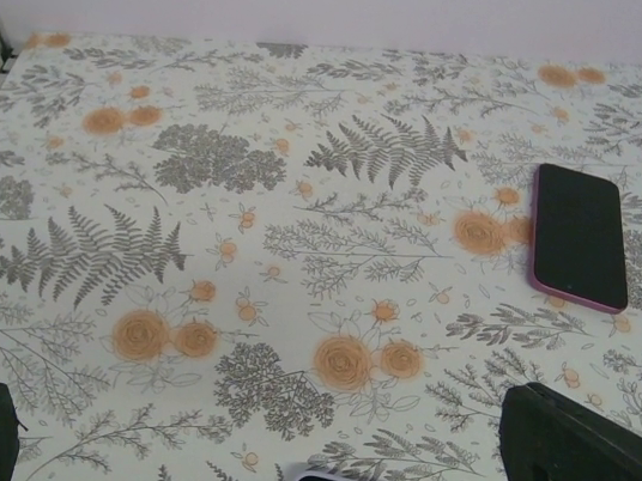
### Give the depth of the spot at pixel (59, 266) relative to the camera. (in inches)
Maybe 15.2 in.

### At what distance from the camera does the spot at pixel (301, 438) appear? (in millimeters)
Its depth is about 339 mm.

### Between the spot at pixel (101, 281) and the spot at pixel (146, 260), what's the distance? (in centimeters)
Around 3.9 cm, point to point.

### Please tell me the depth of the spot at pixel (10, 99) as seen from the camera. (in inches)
The spot at pixel (10, 99) sits about 19.2 in away.

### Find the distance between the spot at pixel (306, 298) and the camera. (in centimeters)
Around 40.0 cm.

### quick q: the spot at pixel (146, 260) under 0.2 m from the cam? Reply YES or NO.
NO.

